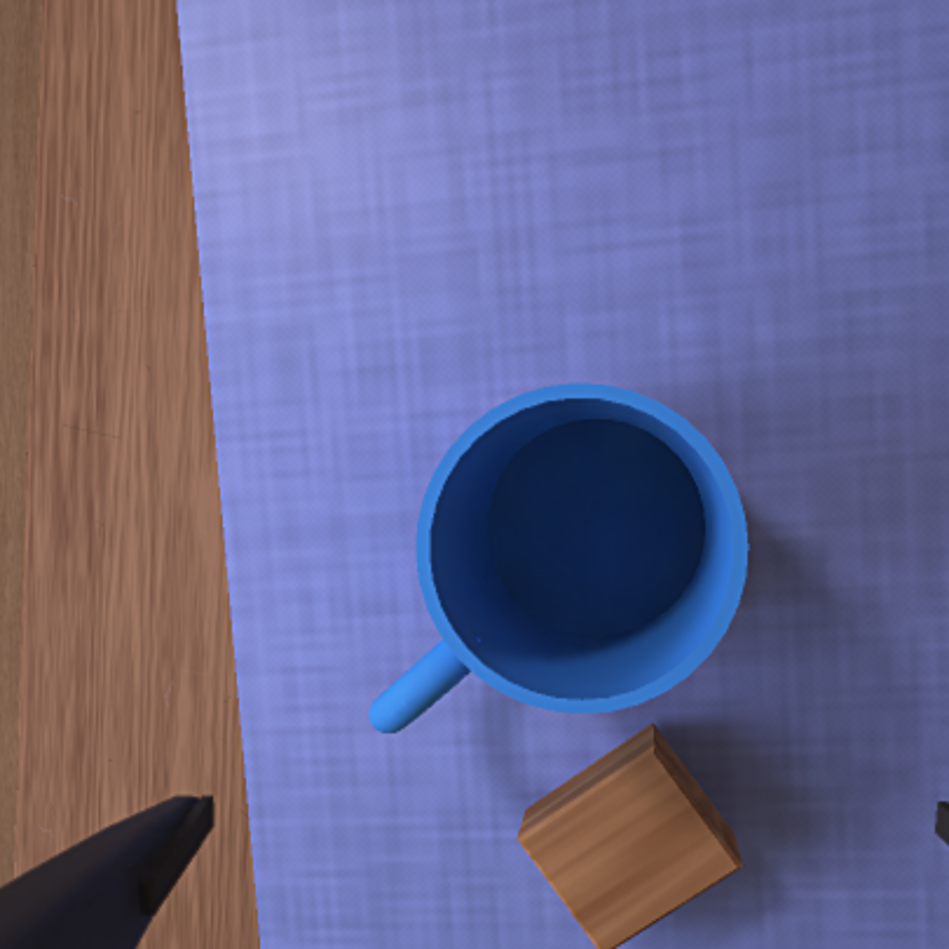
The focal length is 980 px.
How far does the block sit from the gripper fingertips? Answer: 145 millimetres.
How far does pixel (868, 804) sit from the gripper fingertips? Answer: 185 millimetres.
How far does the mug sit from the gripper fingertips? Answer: 159 millimetres.
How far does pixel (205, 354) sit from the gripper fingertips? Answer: 219 millimetres.
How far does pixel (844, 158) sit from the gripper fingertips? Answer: 217 millimetres.
